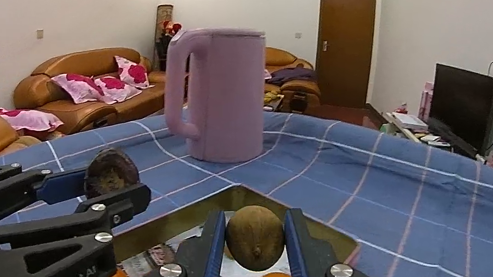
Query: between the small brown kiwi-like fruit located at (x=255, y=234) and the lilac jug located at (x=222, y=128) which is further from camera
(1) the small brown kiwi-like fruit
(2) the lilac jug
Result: 2
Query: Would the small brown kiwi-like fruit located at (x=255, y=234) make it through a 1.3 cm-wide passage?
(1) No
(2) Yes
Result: 1
